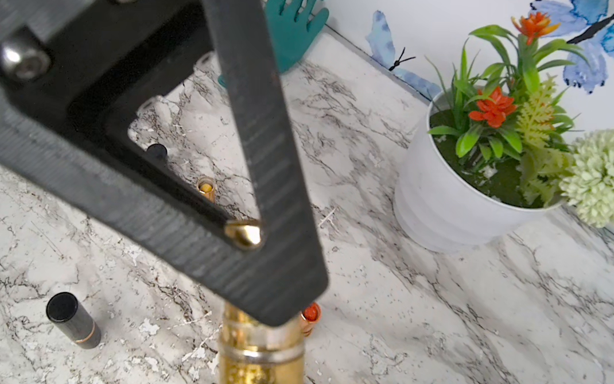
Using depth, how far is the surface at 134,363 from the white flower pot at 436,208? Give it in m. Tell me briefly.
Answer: Somewhere around 0.282 m.
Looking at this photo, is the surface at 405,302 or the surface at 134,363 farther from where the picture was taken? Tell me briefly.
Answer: The surface at 405,302 is farther.
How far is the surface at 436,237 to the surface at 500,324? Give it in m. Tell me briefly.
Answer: 0.098 m
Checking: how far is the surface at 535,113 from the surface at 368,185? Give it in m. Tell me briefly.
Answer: About 0.202 m apart.
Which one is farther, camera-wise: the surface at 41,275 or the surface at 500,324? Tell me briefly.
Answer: The surface at 500,324 is further.
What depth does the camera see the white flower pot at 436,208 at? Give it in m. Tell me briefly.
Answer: Close to 0.358 m.
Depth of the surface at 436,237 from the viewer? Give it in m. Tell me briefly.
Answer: Close to 0.389 m.
